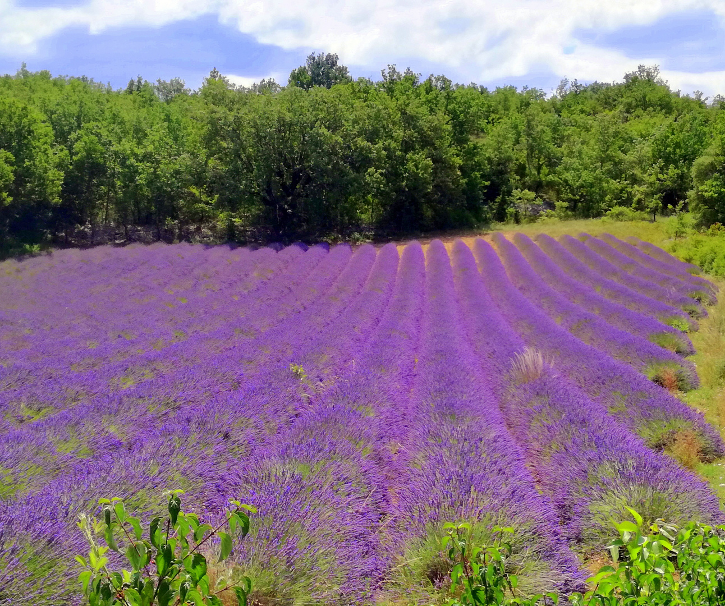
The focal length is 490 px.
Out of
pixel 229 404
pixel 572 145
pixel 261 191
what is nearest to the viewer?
pixel 229 404

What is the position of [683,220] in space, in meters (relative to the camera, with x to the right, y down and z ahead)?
(15.79, -4.05, 24.33)

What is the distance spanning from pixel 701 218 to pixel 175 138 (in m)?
28.7

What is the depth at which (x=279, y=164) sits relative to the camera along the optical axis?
2389 centimetres

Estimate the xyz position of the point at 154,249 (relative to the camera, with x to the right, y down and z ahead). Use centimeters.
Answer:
(-891, -229, 2111)

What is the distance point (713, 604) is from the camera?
1753 mm

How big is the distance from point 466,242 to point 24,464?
2310 centimetres

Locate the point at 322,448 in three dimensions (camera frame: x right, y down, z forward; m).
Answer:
(-0.37, 1.35, 4.58)

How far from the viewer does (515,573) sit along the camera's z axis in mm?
3217

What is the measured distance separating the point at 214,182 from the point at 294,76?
3331 centimetres

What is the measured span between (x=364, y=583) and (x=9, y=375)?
5481 millimetres

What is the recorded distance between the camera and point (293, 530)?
3.34m

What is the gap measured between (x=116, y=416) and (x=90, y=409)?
11.4 inches

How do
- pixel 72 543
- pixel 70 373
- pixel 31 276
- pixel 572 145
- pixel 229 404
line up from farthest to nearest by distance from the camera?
1. pixel 572 145
2. pixel 31 276
3. pixel 70 373
4. pixel 229 404
5. pixel 72 543

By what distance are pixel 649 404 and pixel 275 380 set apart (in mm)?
4573

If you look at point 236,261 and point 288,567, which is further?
point 236,261

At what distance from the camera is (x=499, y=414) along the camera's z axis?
5984 millimetres

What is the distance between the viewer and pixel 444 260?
734 inches

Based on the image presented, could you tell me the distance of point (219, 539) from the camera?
11.1ft

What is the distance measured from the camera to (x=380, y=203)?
2903cm

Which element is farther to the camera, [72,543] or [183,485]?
[183,485]

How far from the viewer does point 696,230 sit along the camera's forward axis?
76.0 feet

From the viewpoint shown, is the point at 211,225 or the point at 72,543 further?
the point at 211,225
